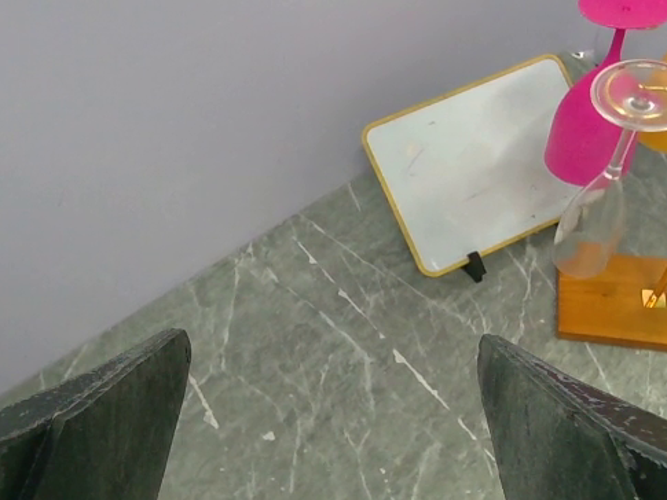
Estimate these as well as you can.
Ranking point (125, 316) and point (205, 407) by distance from the camera, which comes out farther?
=> Point (125, 316).
Which is the far one, point (509, 221) or point (526, 388)?
=> Point (509, 221).
I wonder if point (246, 342) is further away from the camera than point (129, 499).
=> Yes.
What is the Euclidean distance between point (205, 407) and point (526, 388)? I need it in cm. No need to be exact.
=> 59 cm.
Tell me the distance between the camera and point (285, 40). I need it in cm. No need to be exact.
=> 63 cm.
Estimate the real-world distance between point (129, 499) and point (125, 316). I need it in cm. No need to be exact.
=> 68 cm.
